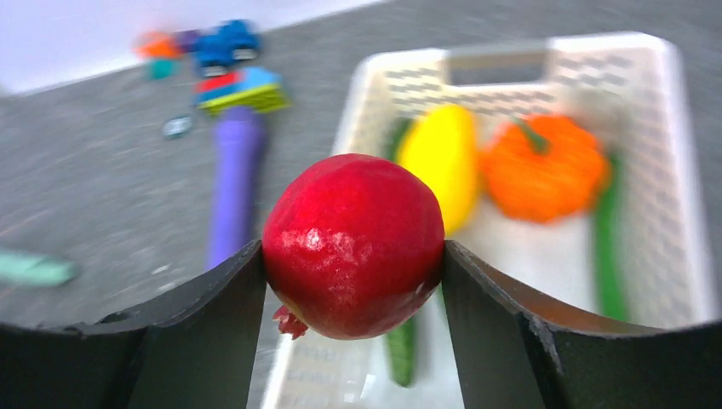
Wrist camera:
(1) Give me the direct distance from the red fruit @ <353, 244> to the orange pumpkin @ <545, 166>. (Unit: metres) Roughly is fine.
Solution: 0.19 metres
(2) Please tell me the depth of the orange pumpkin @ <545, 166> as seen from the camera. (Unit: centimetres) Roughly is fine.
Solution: 25 centimetres
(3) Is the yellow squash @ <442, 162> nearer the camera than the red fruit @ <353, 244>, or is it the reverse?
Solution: the red fruit
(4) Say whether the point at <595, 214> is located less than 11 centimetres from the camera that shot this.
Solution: no
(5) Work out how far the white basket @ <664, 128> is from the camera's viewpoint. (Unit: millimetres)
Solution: 219 millimetres
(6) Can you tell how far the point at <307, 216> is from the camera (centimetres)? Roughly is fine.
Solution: 12 centimetres
